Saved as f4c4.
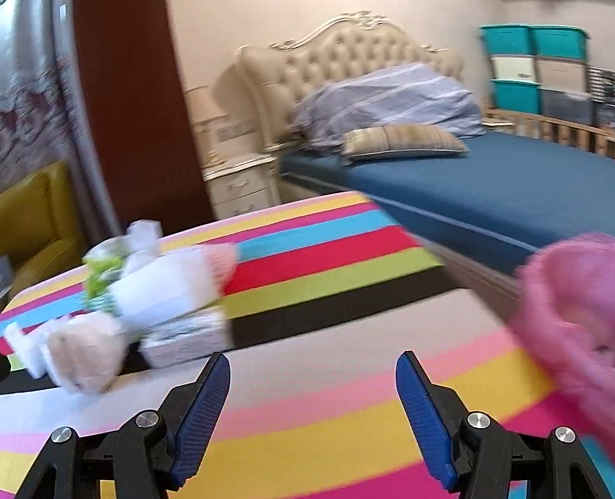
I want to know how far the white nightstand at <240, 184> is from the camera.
1.670 meters.
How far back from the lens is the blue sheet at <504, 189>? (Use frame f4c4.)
0.826 meters.
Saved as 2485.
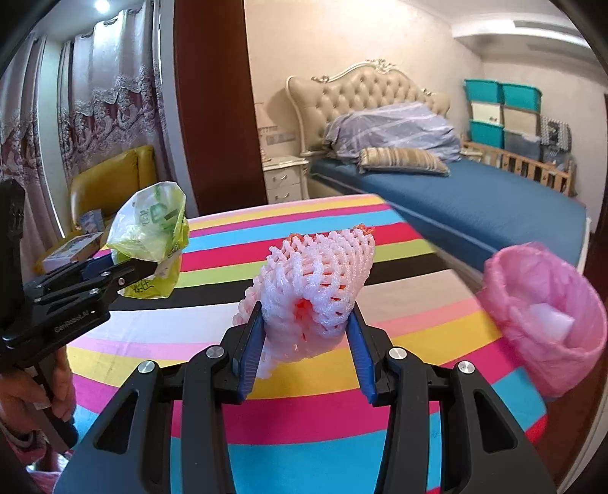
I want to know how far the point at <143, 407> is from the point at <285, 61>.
2.274 meters.
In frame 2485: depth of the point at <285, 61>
1.547 meters.
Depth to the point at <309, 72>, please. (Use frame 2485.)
1.650 meters.
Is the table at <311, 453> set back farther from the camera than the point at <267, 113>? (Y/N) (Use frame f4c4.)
N.
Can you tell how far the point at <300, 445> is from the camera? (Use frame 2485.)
0.128 meters.
